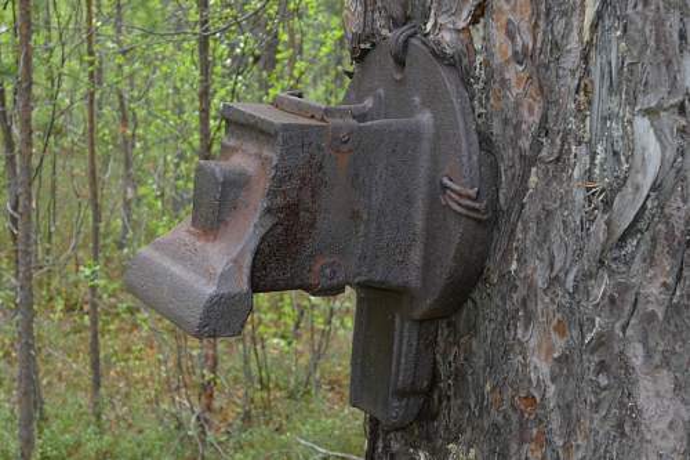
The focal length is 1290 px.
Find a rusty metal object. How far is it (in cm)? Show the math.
Location: (338, 221)
Edge pixels: (156, 310), (476, 149)
Span in the image = √((476 - 156)² + (310 - 149)²) = 358 px
Real span ≈ 34.0 cm
Distance = focal length · real span / span in the image = 1290 · 34.0 / 358 = 122.5 cm
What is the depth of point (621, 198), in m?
1.073
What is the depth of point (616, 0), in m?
1.075
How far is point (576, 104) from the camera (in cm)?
111.3
